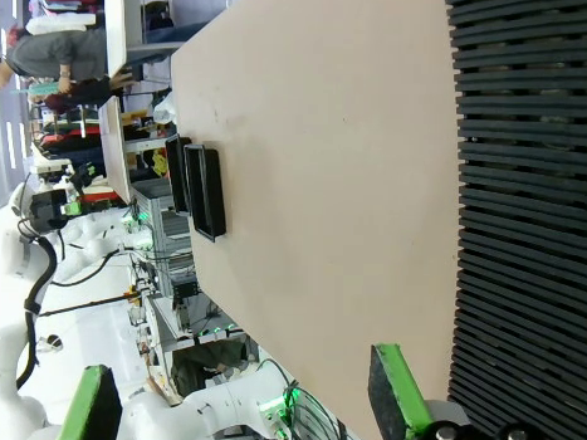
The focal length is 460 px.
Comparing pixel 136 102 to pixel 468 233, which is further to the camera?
pixel 136 102

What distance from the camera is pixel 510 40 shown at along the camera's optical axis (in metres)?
0.249

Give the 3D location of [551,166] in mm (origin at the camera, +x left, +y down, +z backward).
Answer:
(-154, -33, -242)

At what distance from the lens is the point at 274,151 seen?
622mm

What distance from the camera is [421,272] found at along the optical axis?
396 mm

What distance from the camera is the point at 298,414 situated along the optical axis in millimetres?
1033

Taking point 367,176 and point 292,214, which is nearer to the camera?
point 367,176

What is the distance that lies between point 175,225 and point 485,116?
2.626 metres

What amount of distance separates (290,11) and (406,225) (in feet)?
0.983

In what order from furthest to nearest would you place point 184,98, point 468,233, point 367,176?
point 184,98
point 367,176
point 468,233

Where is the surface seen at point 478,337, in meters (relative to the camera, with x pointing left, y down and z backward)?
(-0.141, 0.087, -0.318)

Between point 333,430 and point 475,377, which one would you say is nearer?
point 475,377

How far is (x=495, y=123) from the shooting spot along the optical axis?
0.274 metres

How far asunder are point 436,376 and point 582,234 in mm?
214

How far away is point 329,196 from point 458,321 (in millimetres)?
225

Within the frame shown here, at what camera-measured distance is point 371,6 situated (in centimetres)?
38.9

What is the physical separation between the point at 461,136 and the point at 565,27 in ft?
0.372

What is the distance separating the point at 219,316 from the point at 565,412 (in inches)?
132.80

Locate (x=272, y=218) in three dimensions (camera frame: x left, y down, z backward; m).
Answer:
(0.031, -0.003, -0.672)

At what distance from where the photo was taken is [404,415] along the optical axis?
104 millimetres

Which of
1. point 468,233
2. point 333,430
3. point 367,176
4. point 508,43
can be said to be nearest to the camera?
point 508,43

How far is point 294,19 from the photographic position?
0.513 meters

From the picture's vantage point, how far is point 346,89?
0.450 metres
